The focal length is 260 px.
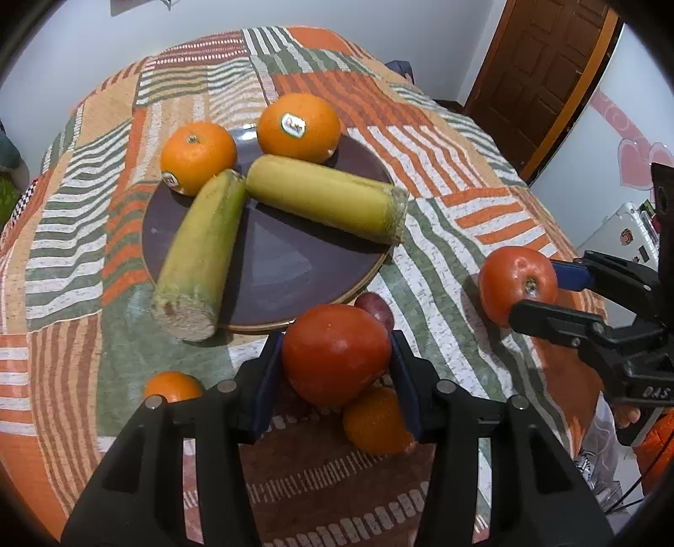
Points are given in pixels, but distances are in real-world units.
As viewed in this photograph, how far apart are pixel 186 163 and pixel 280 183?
0.075 metres

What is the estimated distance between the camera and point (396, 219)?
133 mm

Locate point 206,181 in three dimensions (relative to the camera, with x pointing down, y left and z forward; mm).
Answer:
(-65, 96, 162)

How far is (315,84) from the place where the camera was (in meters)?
0.295

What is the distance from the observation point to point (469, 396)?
2.73 inches

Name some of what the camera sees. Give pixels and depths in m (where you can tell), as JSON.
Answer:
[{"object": "purple fruit", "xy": [377, 309]}, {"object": "dark purple plate", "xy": [274, 261], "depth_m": 0.162}, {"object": "red tomato", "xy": [335, 358], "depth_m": 0.092}]

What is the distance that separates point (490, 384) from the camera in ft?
0.427

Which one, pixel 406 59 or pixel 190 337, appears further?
pixel 406 59

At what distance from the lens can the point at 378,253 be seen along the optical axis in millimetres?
159

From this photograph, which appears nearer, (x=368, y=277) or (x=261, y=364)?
(x=261, y=364)

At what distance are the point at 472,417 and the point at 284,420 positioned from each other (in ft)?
0.309

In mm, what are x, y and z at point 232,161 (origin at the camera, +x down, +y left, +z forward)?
(-85, 82, 176)

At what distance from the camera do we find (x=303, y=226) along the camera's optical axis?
177 mm

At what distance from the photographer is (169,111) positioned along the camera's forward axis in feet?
0.816

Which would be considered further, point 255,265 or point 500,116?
point 500,116

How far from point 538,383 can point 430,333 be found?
0.105m

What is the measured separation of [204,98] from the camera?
27.1 cm

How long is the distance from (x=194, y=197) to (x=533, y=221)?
333 millimetres
